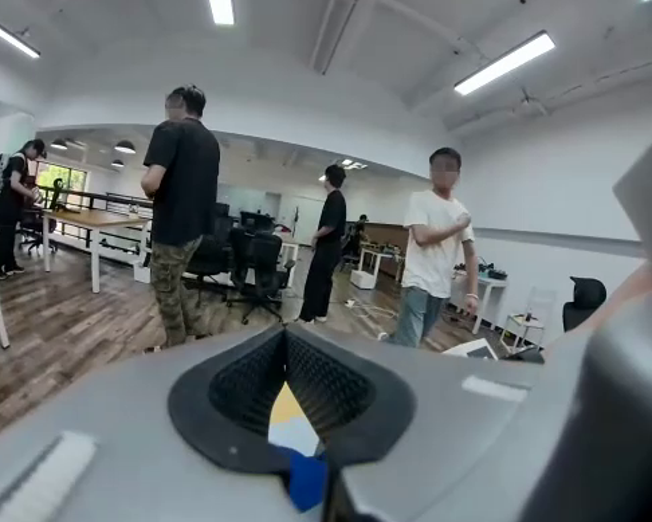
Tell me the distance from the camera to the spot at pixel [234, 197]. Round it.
15 ft, roughly.
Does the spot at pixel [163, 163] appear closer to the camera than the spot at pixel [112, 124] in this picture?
Yes.
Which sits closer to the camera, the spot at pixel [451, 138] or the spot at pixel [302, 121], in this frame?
The spot at pixel [302, 121] is closer.
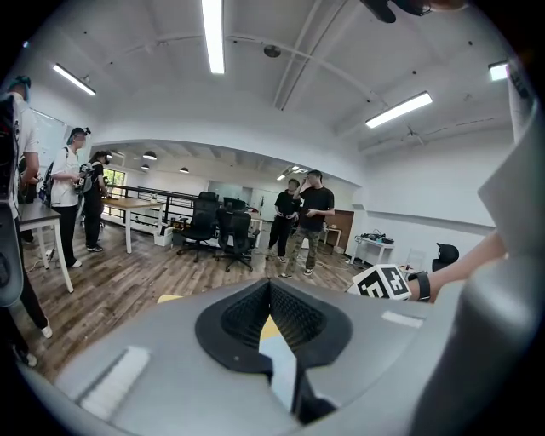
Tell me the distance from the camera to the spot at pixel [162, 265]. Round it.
5 ft, roughly.
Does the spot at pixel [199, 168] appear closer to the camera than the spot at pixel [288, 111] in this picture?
No.
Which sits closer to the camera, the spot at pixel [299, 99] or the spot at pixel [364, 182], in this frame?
The spot at pixel [299, 99] is closer.
